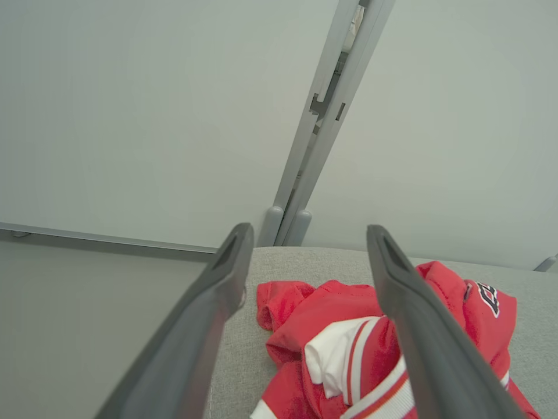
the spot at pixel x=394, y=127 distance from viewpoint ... 572 mm.
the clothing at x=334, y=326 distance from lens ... 213 mm.
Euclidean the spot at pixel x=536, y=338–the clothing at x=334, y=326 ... 361 mm.
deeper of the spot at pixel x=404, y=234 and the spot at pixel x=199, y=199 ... The spot at pixel x=404, y=234.
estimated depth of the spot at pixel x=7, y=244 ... 669 mm.
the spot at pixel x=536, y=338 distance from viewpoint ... 360 mm.
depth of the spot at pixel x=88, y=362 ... 531 mm.
